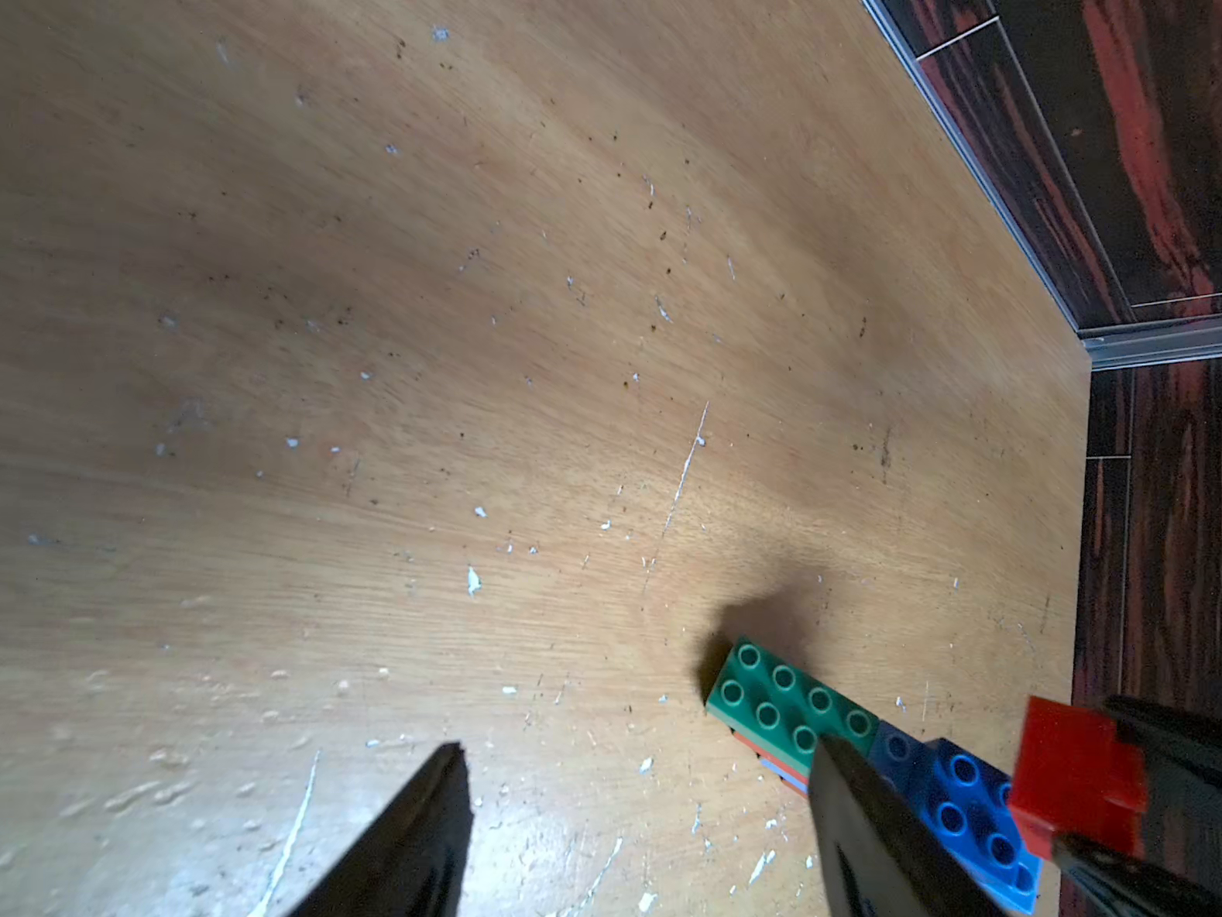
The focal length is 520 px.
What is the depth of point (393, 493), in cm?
15.7
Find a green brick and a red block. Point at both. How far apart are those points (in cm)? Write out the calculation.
Green brick: pixel (782, 718), depth ≈ 21.6 cm
Red block: pixel (1076, 776), depth ≈ 14.7 cm
Difference across the image ≈ 6.5 cm
Depth difference = 21.6 - 14.7 = 6.9 cm
Straight-line distance = √(difference across the image² + depth difference²) = √(6.5² + 6.9²) = 9.5 cm
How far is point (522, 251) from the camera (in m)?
0.184
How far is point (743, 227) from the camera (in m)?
0.259
